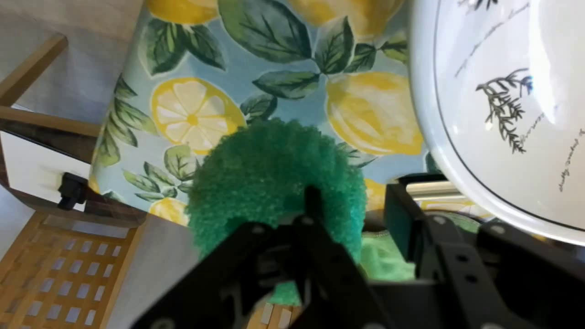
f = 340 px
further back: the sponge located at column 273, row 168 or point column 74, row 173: Point column 74, row 173
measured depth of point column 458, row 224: 30.3 cm
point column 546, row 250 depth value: 10.7 cm
